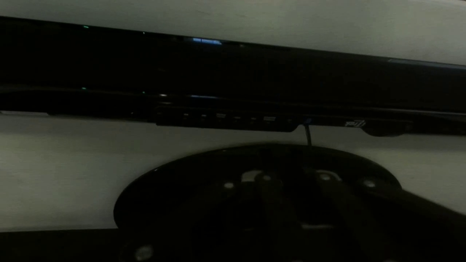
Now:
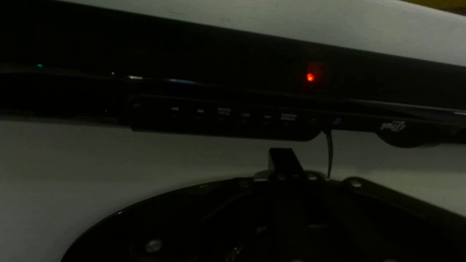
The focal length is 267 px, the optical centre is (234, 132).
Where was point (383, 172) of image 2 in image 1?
[376, 141]
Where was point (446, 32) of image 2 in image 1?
[443, 18]
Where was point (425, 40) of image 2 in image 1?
[422, 26]
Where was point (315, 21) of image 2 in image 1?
[317, 12]
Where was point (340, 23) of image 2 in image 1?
[340, 13]
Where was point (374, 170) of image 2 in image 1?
[368, 139]
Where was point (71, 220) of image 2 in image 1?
[120, 171]
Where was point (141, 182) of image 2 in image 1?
[172, 144]
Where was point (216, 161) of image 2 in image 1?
[231, 129]
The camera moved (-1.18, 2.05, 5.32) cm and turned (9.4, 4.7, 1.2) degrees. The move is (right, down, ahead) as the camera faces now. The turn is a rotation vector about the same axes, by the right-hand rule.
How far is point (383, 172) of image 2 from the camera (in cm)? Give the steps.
Same point in image 1: (376, 141)
Lens distortion: small
With the camera's turn undone = (376, 141) rotated by (-9.4, -4.7, -1.2) degrees = (352, 182)
Shift in x = 352 - 383 = -31 px
Pixels from centre = 352 - 234 = 118 px
Depth = (focal length · move right - pixels from centre · move ahead) / shift = (267 · (-1.18) - 118 · 5.32) / (-31) = (-315.06 - 627.76) / (-31) = -942.82 / (-31) = 30.4 cm
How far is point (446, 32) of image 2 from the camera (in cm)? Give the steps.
Same point in image 1: (443, 18)
Lens distortion: small
With the camera's turn undone = (443, 18) rotated by (-9.4, -4.7, -1.2) degrees = (398, 68)
Shift in x = 398 - 446 = -48 px
Pixels from centre = 398 - 234 = 164 px
Depth = (focal length · move right - pixels from centre · move ahead) / shift = (267 · (-1.18) - 164 · 5.32) / (-48) = (-315.06 - 872.48) / (-48) = -1187.54 / (-48) = 24.7 cm
